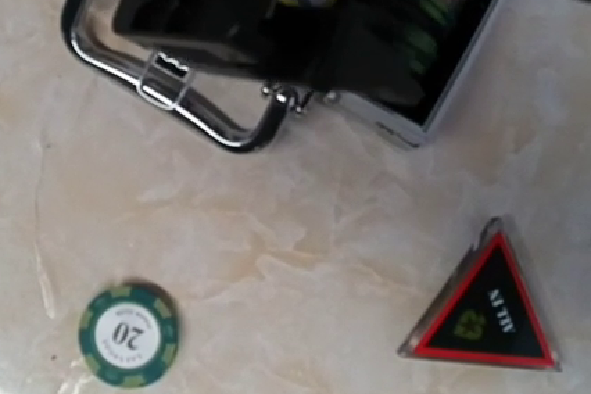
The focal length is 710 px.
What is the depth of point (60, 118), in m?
0.301
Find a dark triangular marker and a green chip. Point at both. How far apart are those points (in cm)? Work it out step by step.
Dark triangular marker: pixel (482, 319), depth ≈ 26.6 cm
Green chip: pixel (129, 323), depth ≈ 27.5 cm
Gap across the image ≈ 14.1 cm
Depth gap = 27.5 − 26.6 = 0.9 cm
Distance = √(gap across the image² + depth gap²) = √(14.1² + 0.9²) = 14.1 cm
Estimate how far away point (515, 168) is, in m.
0.287
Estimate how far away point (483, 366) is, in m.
0.271
